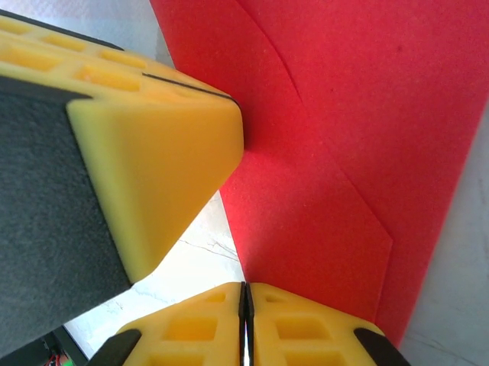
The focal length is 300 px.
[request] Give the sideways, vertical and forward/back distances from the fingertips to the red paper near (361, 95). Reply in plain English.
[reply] To land the fingertips on the red paper near (361, 95), translate the gripper 0.8 inches right, 2.5 inches up and 0.4 inches back.
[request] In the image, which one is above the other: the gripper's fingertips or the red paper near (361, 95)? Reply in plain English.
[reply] In the image, the red paper near (361, 95) is above the gripper's fingertips.
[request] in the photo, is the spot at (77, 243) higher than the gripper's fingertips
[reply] Yes.
